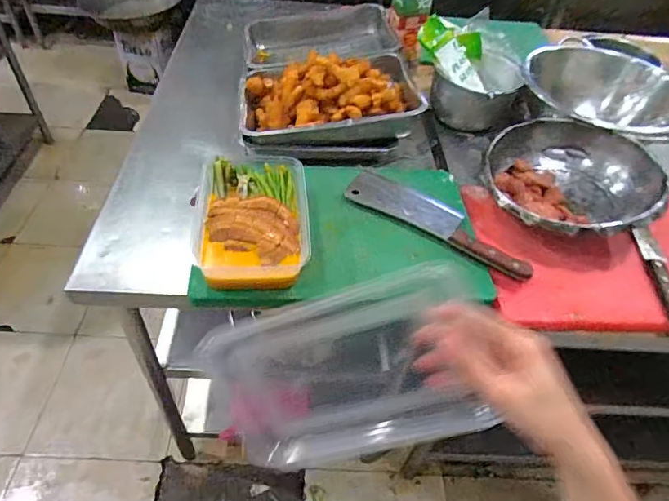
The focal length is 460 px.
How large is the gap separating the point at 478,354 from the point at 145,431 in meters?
1.289

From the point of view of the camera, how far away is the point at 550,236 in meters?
0.779

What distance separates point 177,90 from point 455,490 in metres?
1.293

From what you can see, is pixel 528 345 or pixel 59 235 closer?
pixel 528 345

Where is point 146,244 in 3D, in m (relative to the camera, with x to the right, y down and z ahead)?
(-0.306, -0.010, 0.739)

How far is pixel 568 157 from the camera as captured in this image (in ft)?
2.930

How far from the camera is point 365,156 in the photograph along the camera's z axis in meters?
0.915

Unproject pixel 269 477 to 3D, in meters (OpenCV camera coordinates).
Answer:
(-0.191, 0.661, 1.324)

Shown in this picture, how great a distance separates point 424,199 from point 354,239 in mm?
147

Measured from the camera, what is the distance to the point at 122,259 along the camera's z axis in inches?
28.07

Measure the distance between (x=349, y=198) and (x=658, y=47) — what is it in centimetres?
136.5

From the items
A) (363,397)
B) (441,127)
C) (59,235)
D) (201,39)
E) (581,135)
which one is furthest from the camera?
(59,235)

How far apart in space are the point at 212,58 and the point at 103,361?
1022 millimetres

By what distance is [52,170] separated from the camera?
2211mm

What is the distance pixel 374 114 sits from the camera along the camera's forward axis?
89.1cm

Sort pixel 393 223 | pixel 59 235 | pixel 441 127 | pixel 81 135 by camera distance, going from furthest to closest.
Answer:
1. pixel 81 135
2. pixel 59 235
3. pixel 441 127
4. pixel 393 223

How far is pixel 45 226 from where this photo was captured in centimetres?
196.8

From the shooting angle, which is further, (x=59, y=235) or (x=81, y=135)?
(x=81, y=135)

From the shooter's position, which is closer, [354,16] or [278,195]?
[278,195]

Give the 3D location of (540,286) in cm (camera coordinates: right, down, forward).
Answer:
(31.2, 5.5, 71.0)

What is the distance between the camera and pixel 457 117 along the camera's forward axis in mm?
1063

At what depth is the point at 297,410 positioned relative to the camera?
1.391 meters

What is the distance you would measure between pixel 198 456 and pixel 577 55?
1.398m
